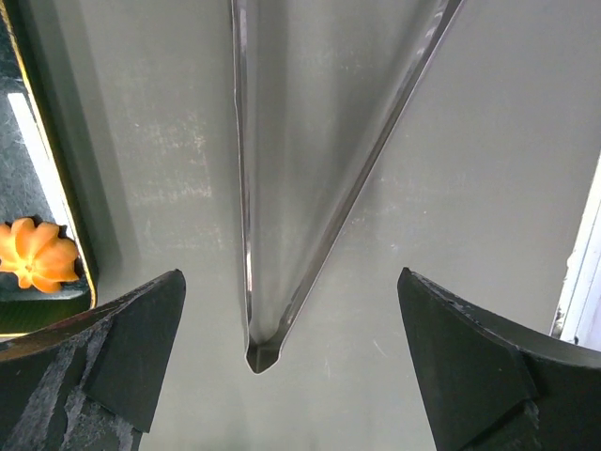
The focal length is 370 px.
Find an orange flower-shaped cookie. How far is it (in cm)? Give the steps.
Location: (40, 257)
Edge pixels: (39, 225), (39, 289)
Span in pixels = 289 - 225 = 64 px
Actual span ≈ 3.6 cm
Distance from the camera = focal length · actual span / span in pixels = 370 · 3.6 / 64 = 20.8 cm
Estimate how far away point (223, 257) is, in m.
0.21
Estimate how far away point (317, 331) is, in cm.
23.9
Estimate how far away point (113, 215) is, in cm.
20.0
